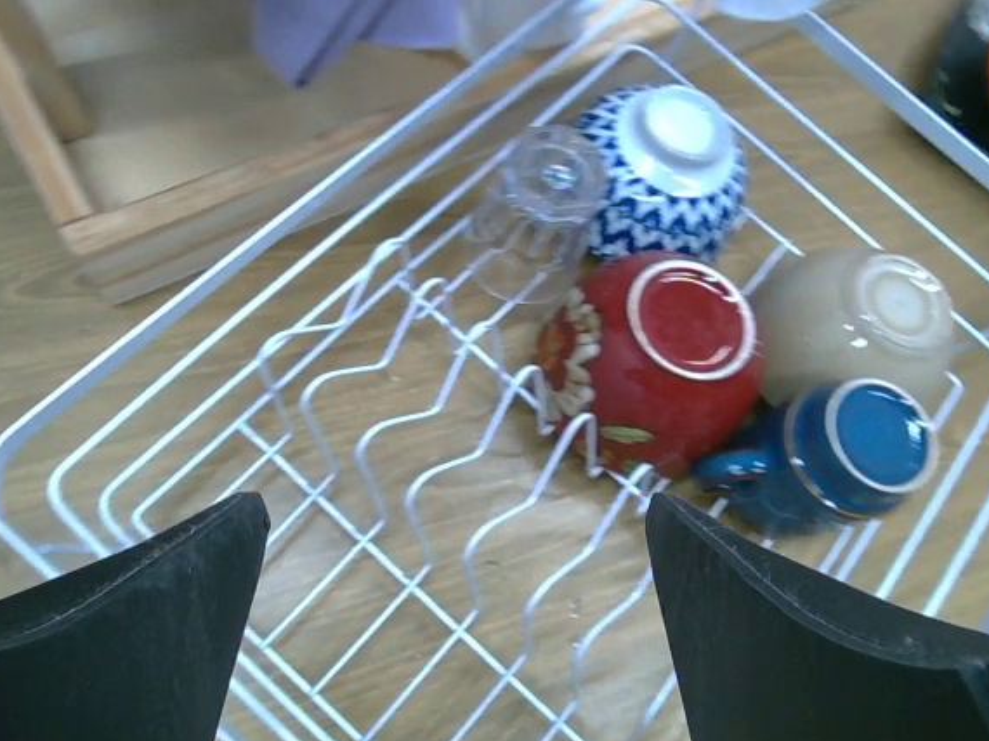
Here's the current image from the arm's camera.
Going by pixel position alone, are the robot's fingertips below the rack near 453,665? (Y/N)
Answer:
N
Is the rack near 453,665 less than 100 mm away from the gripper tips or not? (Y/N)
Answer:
N
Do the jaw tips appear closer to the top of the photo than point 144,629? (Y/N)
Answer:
Y
